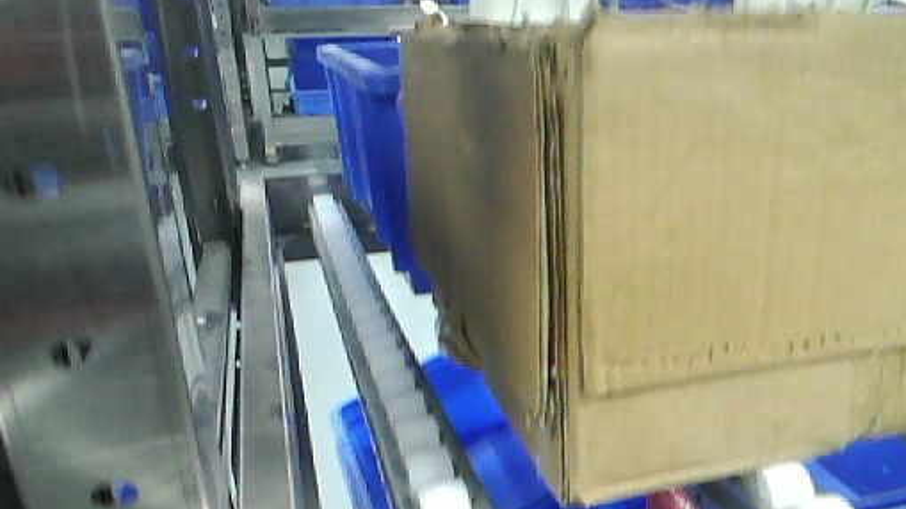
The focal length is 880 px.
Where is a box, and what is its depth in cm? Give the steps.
Pixel: (801, 246)
Opposite edges: (770, 16), (770, 463)
Apparent span = 463 - 16 = 447 px
Physical span ≈ 19.2 cm
Depth = focal length × physical span / apparent span = 880 × 19.2 / 447 = 37.8 cm
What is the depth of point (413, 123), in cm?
54.3
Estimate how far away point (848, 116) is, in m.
0.34
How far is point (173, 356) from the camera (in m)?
0.26
